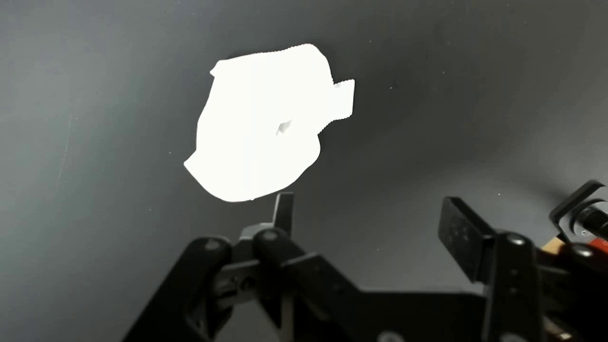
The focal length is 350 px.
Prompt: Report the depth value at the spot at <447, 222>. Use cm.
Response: 15.8 cm.

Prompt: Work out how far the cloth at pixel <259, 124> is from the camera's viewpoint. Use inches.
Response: 13.9 in.

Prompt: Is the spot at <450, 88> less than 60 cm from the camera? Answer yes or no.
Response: Yes.

